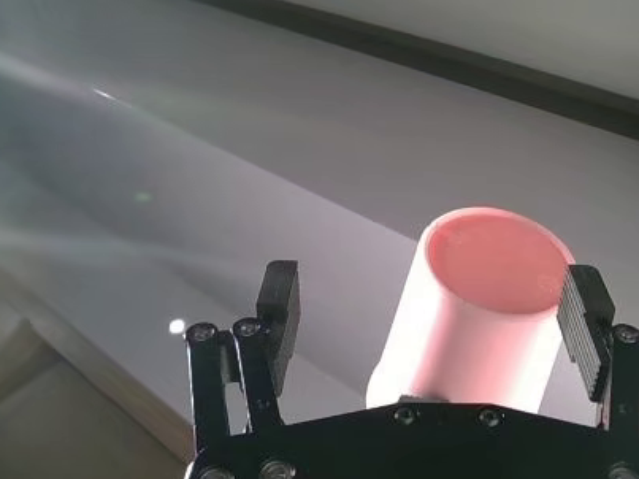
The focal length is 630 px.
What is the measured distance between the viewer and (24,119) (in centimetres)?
152.7

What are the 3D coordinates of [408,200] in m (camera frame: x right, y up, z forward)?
(0.124, 0.054, 0.860)

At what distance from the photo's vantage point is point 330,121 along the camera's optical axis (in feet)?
3.360

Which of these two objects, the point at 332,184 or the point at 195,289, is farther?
the point at 195,289

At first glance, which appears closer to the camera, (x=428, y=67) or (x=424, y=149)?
(x=424, y=149)

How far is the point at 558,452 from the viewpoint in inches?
4.27

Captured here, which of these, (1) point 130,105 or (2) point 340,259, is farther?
(1) point 130,105

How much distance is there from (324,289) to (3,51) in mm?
896

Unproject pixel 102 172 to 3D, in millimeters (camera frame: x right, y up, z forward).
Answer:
(-467, 148, 1405)

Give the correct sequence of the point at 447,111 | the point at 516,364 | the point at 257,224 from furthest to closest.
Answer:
1. the point at 257,224
2. the point at 447,111
3. the point at 516,364

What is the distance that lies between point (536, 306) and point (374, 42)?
3.620 feet

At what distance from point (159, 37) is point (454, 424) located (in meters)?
1.346

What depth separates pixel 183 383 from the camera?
134.8 centimetres

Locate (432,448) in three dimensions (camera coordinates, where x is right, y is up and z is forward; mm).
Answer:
(20, -37, 112)

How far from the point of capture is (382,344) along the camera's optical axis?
41.48 inches

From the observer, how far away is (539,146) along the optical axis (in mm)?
910

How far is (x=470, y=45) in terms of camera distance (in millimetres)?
1005

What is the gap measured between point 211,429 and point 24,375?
1.558 meters

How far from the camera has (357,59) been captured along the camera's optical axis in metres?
1.172

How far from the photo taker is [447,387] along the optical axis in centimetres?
20.2

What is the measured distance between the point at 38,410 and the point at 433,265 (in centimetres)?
146.4

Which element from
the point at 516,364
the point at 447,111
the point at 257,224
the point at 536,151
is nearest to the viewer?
the point at 516,364

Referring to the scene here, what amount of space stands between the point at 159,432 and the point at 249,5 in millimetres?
931
